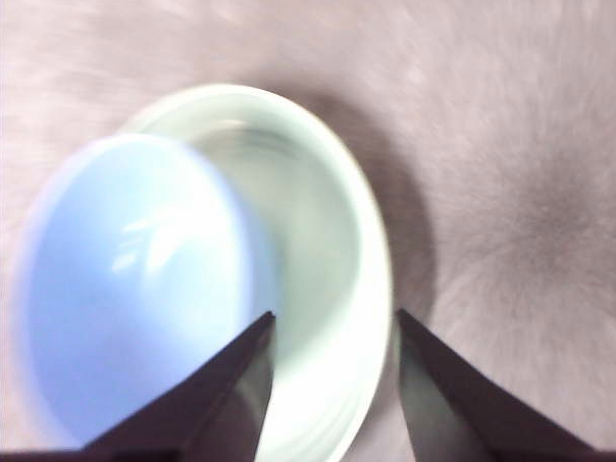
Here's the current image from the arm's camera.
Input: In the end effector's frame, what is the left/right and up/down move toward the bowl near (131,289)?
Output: left 10.5 cm, then down 5.0 cm
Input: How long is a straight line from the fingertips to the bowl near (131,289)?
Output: 15.8 cm
